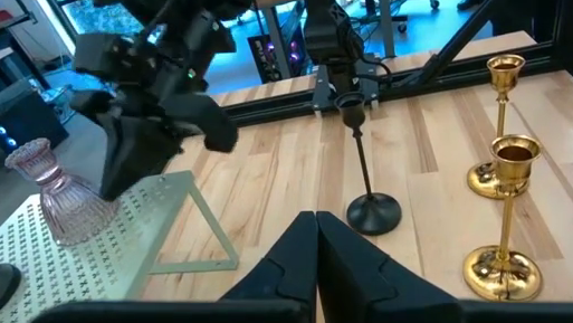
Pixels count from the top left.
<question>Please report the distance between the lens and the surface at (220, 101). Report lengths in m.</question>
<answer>~0.916 m.</answer>
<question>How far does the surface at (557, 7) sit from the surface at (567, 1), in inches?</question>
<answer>~0.9 in.</answer>
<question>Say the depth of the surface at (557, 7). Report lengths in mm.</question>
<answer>~585 mm.</answer>
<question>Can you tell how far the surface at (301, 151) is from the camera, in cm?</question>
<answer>~64.8 cm.</answer>
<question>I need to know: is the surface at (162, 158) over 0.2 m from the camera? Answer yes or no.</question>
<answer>Yes.</answer>
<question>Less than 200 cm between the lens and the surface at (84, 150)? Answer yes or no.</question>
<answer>No.</answer>
